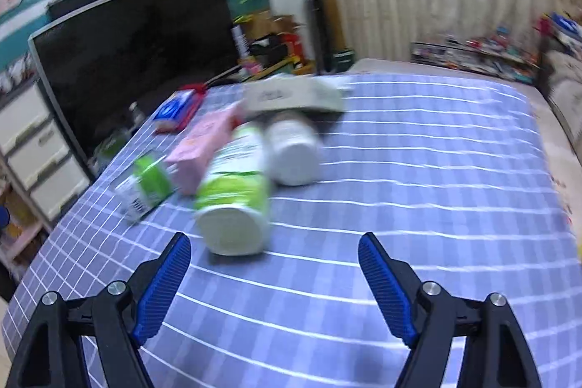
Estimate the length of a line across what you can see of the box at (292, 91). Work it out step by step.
Physical size ≈ 3.4 cm
Edge pixels: (292, 75), (294, 109)
Size in the image = sqrt((294 - 292)^2 + (109 - 75)^2) = 34 px
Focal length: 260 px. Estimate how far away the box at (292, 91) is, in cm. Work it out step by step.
Distance from the camera = focal length * physical size / size in the image = 260 * 3.4 / 34 = 26.0 cm
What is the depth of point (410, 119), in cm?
28.3
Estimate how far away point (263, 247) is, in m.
0.180
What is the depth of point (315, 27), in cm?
208.5
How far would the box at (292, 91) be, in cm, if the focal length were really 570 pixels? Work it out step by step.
Distance from the camera = focal length * physical size / size in the image = 570 * 3.4 / 34 = 57.0 cm
